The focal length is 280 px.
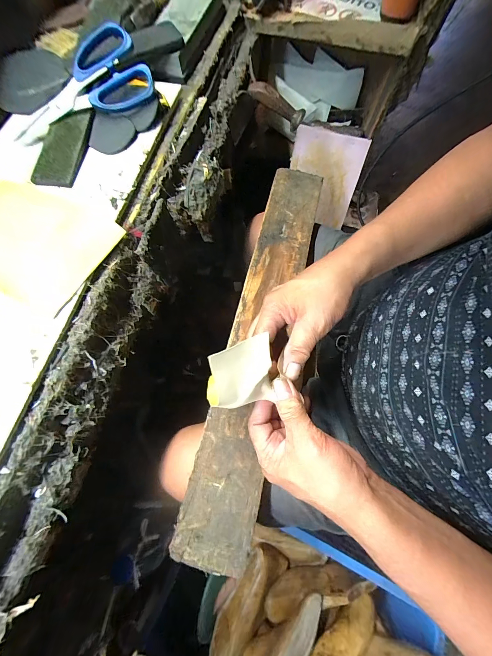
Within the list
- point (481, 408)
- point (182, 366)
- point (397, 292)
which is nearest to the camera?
point (481, 408)

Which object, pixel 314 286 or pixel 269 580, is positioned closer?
pixel 314 286

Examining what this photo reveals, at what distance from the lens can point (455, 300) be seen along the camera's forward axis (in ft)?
0.811

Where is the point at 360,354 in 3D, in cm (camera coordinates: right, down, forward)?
(13.7, 3.1, 33.6)

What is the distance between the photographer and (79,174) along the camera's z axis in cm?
32.0

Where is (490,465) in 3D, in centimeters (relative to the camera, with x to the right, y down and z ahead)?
(17.6, 9.9, 20.3)

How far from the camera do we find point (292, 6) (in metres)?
0.470

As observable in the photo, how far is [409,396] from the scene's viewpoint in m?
0.258

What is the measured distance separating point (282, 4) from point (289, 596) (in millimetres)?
1065

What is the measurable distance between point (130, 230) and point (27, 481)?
0.830 feet

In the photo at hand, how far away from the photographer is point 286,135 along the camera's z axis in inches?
27.31

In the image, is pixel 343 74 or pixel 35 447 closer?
pixel 35 447

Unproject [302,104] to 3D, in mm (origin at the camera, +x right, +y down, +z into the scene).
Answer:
(128, -503, 634)

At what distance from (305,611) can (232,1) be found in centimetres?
104.5

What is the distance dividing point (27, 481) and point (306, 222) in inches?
19.40

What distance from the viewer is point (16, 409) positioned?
0.775 feet

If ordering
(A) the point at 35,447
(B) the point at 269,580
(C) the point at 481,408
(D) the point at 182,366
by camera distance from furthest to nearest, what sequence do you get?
(D) the point at 182,366 > (B) the point at 269,580 > (A) the point at 35,447 > (C) the point at 481,408

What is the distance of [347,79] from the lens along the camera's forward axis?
624 millimetres

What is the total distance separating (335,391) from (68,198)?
0.412 m

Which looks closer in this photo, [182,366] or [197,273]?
[182,366]

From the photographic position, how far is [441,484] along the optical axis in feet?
0.841

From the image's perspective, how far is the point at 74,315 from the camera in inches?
10.62

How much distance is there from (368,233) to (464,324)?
0.120 metres
